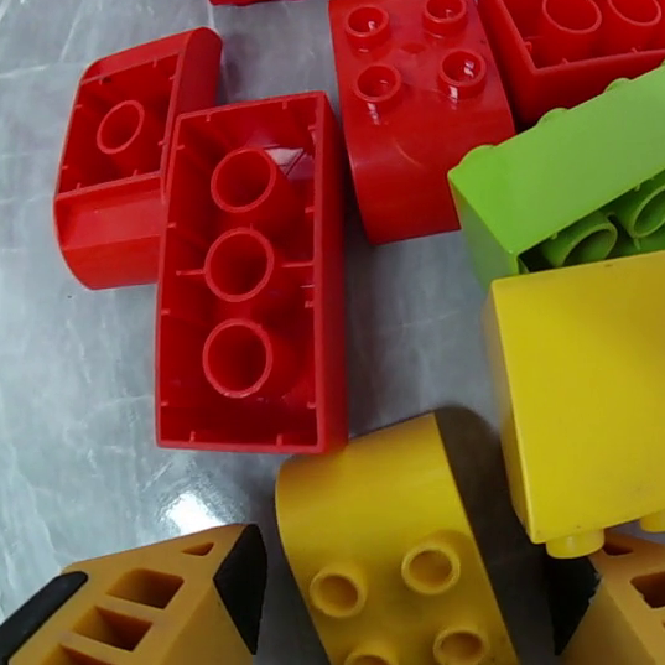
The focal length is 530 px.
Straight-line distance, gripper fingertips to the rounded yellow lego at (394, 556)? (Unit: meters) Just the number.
0.014
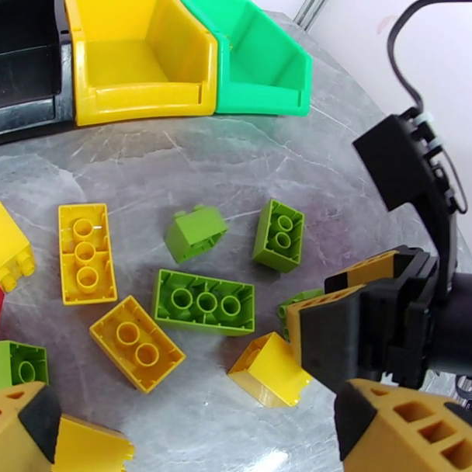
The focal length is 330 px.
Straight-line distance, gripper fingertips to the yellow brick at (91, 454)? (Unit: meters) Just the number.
0.091
